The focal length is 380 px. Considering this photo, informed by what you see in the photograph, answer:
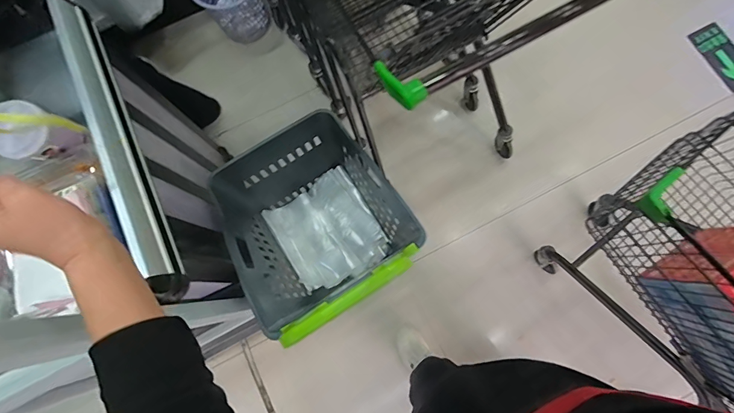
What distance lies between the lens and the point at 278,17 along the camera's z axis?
59.72 inches

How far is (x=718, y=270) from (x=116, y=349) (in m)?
0.831

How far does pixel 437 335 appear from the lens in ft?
4.125

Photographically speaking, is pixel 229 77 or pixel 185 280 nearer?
pixel 185 280

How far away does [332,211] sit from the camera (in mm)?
1228

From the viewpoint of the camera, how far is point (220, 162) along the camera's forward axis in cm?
127.9

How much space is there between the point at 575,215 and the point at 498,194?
0.273 m

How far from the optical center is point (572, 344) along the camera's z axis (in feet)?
4.118

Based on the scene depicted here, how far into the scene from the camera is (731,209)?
90.9cm

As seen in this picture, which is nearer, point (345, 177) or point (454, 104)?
point (345, 177)

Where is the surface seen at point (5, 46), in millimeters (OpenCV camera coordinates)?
(-657, -292, 695)

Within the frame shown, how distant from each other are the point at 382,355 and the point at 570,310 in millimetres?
646

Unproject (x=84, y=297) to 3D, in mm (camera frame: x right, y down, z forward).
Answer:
(-244, 79, 330)

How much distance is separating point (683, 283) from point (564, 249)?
2.109 feet

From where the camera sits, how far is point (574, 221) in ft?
4.495

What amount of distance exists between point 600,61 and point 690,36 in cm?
34.8

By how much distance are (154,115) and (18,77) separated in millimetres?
246

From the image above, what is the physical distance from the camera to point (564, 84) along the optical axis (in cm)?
191.3

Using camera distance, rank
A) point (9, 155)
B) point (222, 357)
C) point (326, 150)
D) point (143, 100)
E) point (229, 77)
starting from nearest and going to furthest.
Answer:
point (9, 155), point (143, 100), point (326, 150), point (222, 357), point (229, 77)

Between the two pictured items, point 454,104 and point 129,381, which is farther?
point 454,104

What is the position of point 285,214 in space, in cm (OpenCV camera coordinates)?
(-26.8, 2.7, 125.7)

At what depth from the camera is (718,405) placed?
0.845 meters

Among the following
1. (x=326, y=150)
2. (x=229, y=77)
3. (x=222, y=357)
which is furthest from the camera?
(x=229, y=77)
